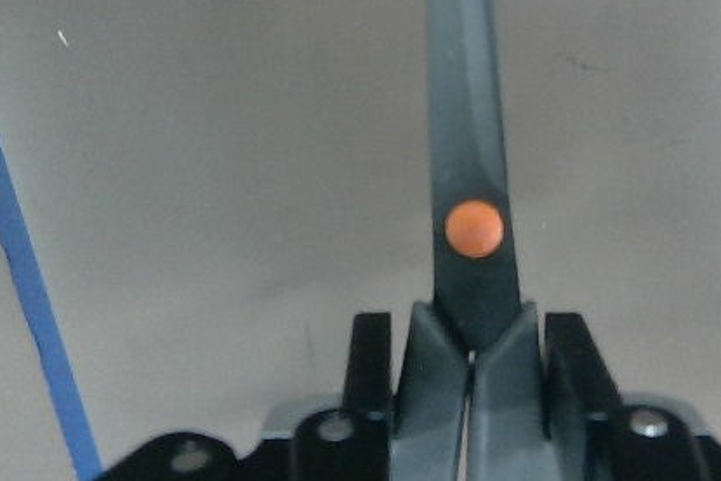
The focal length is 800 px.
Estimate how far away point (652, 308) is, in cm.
26.8
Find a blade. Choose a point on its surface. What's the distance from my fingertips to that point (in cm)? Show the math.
Where the fingertips would meet: pixel (466, 424), depth ≈ 16.0 cm
Blade: pixel (475, 289), depth ≈ 14.6 cm
Ahead = object depth − fingertip depth = 14.6 − 16.0 = -1.4 cm
Right of the fingertips ≈ 0.0 cm
Down from the fingertips ≈ -3.0 cm
Total distance = √(ahead² + right² + down²) = √((-1.4)² + 0.0² + (-3.0)²) = 3.3 cm
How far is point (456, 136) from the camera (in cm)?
14.6
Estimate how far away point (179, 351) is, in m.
0.274
